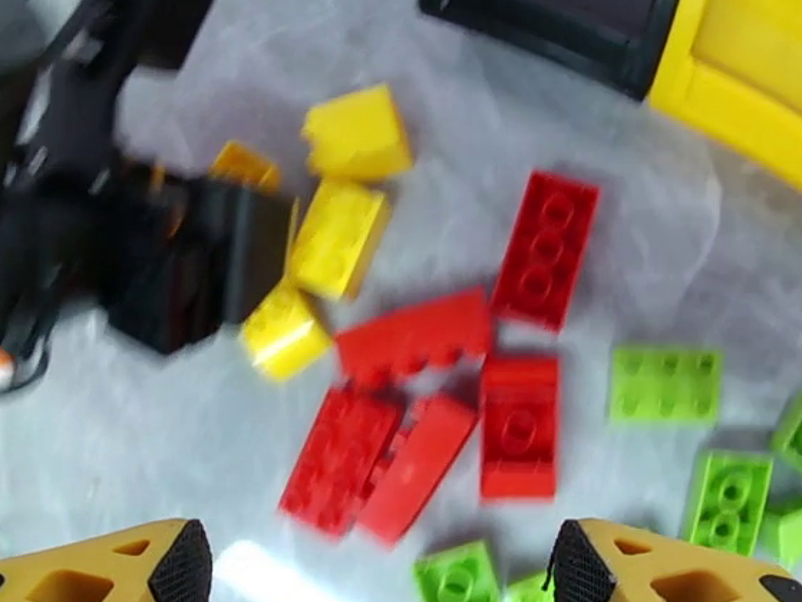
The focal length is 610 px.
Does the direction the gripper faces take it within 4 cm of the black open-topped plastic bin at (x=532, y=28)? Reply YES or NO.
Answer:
NO
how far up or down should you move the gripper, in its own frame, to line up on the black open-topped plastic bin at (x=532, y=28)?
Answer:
up 5.6 cm
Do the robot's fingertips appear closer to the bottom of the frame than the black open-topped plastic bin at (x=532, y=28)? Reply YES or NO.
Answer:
YES
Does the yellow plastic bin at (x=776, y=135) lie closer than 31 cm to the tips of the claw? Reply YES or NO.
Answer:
YES
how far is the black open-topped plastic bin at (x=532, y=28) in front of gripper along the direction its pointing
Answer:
~21.7 cm
